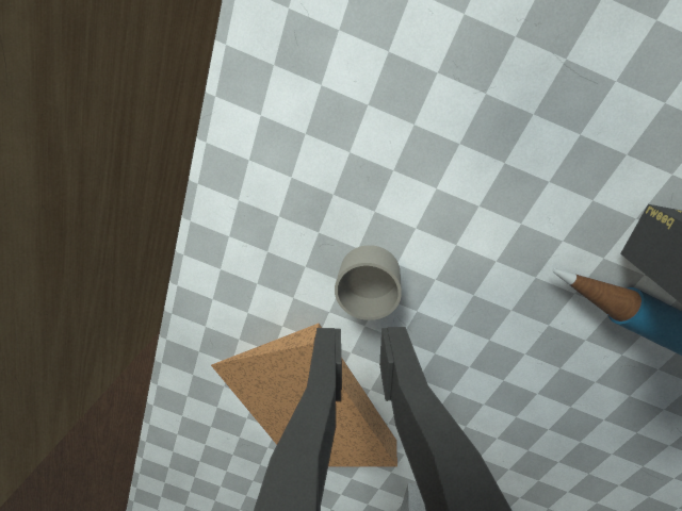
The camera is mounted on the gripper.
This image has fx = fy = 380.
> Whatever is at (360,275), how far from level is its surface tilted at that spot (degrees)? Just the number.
0
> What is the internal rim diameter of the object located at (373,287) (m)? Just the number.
0.029
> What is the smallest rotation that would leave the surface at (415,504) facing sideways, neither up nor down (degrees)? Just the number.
0
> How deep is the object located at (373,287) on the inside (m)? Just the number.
0.017
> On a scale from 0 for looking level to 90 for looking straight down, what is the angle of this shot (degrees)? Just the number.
63
